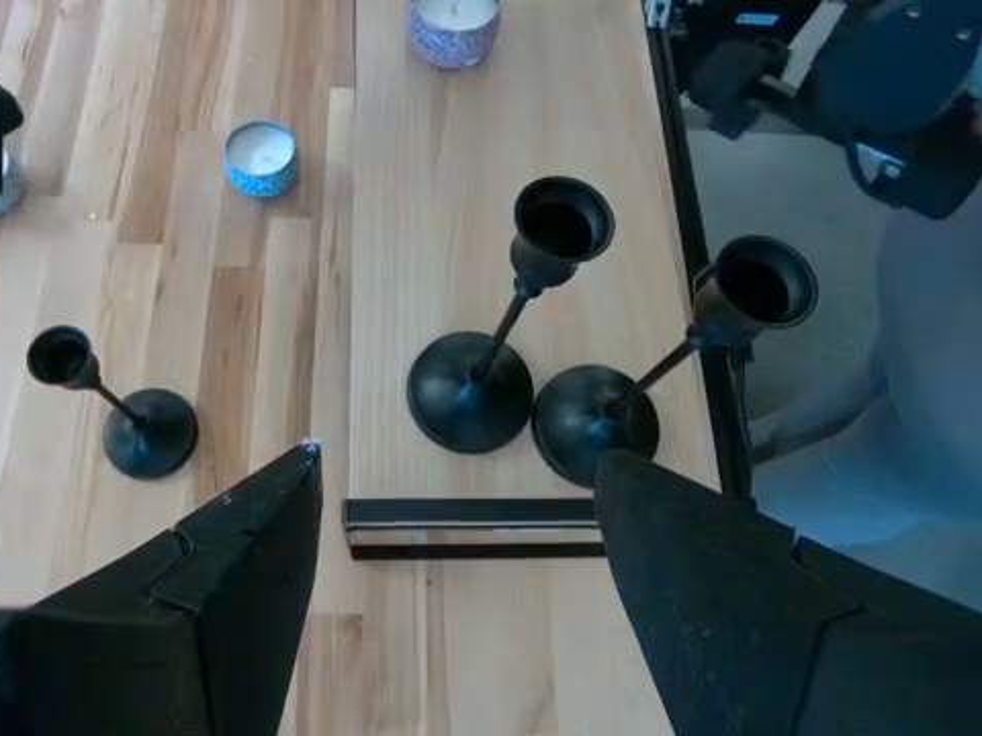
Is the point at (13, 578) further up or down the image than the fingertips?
Down
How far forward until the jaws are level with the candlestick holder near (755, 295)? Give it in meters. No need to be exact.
0.12 m
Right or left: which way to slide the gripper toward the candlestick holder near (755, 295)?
Right
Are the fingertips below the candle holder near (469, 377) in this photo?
Yes
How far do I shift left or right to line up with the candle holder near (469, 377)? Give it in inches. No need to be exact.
Right by 1 in
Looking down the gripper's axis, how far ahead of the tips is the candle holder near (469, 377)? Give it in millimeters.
230 mm
